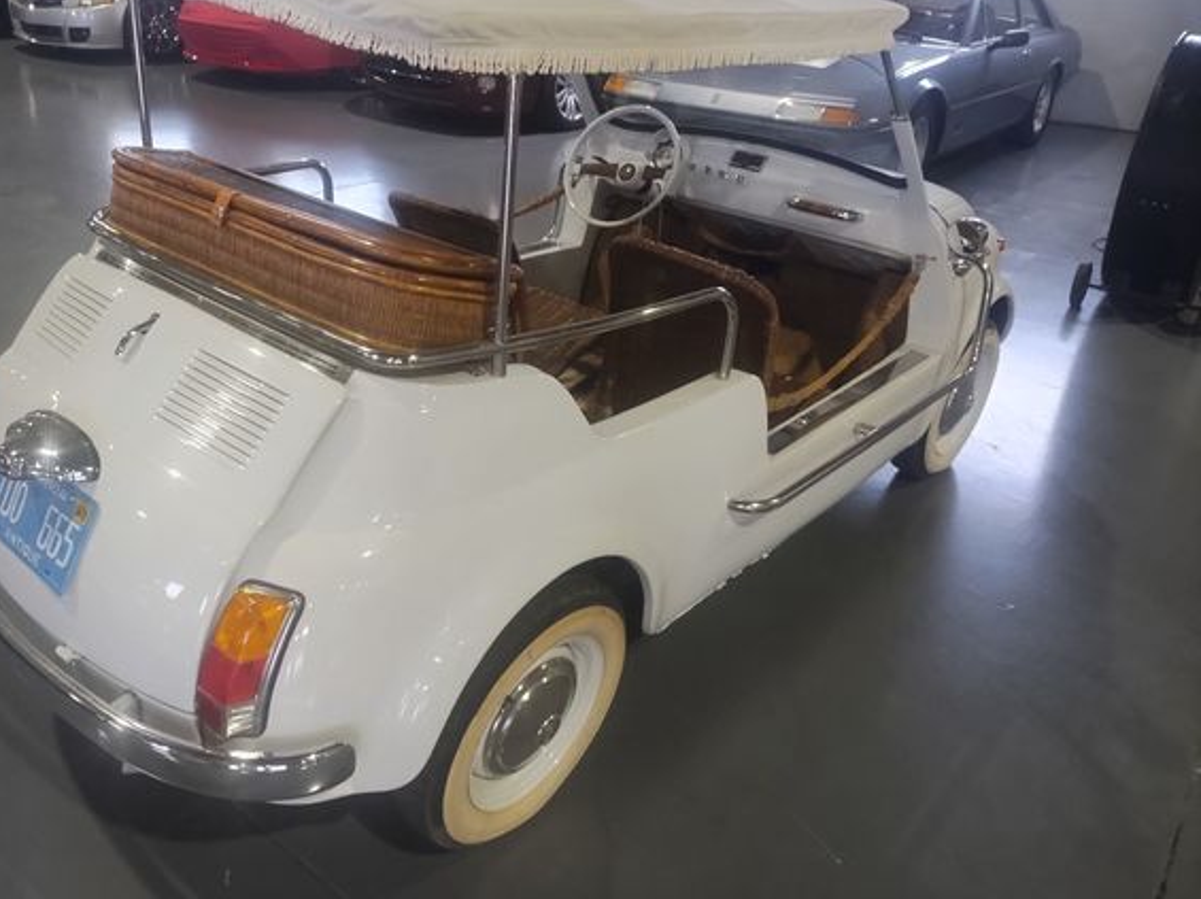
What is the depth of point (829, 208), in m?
2.479
